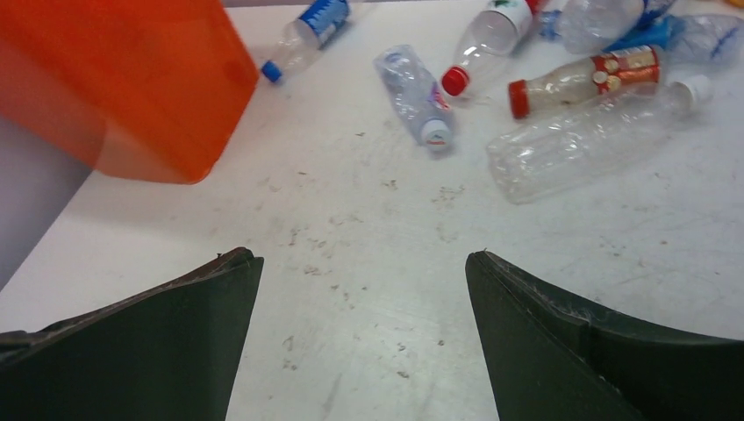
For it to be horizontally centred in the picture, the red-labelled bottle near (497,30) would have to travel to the left.
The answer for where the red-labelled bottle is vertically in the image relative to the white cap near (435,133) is up.
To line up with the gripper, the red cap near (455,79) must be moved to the left in this image.
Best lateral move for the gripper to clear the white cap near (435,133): left.
